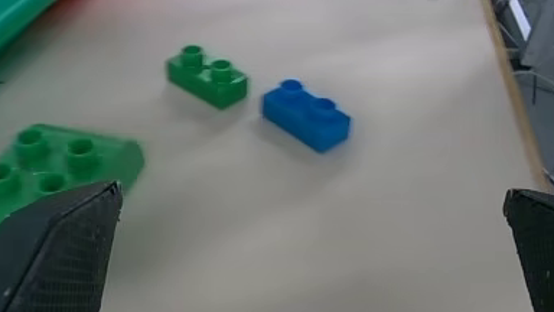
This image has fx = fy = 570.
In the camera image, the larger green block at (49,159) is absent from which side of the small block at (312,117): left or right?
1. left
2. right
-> 2
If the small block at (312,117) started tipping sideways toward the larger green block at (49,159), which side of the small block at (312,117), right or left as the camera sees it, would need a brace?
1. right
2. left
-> 2
